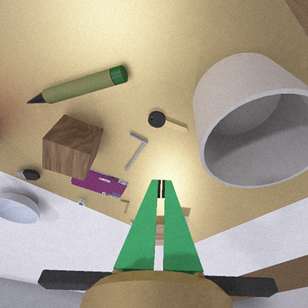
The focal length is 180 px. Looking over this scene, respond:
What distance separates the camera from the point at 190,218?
358mm

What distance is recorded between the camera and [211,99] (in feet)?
0.453

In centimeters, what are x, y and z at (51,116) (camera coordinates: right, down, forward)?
(-12.4, -4.6, 23.0)

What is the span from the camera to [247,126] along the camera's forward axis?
0.207 metres

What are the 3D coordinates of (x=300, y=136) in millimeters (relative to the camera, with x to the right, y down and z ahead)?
(124, -14, 150)

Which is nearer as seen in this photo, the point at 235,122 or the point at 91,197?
the point at 235,122

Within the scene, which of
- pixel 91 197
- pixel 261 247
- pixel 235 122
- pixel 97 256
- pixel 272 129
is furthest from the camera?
pixel 97 256

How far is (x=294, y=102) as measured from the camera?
15.7 cm

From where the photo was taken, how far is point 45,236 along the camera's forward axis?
47.3 centimetres

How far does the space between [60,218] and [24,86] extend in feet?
0.965

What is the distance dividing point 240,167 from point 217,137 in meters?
0.048

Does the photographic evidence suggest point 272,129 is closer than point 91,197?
Yes

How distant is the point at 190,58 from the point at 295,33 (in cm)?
8.8

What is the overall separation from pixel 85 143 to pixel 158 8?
144mm

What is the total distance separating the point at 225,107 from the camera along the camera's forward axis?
0.382 ft

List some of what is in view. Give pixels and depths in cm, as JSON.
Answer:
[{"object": "card", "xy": [102, 183], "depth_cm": 30.8}, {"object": "block", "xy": [70, 147], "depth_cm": 19.6}, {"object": "marker", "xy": [82, 86], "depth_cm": 18.3}, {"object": "nut", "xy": [81, 202], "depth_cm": 34.0}, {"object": "hex key", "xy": [138, 151], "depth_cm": 24.9}, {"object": "mug", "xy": [261, 124], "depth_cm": 20.0}]

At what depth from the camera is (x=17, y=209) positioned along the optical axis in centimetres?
37.9

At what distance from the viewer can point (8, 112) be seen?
23.2 cm
